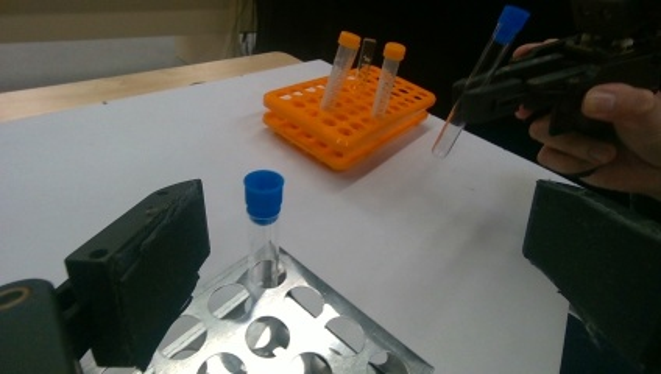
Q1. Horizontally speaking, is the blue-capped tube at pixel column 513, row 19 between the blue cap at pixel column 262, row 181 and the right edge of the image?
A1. yes

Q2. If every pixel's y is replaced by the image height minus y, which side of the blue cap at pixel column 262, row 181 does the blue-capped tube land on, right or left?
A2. right

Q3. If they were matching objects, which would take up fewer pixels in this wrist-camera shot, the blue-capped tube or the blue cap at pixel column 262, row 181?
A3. the blue-capped tube

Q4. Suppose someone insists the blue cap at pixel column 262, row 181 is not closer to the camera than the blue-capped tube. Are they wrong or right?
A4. wrong

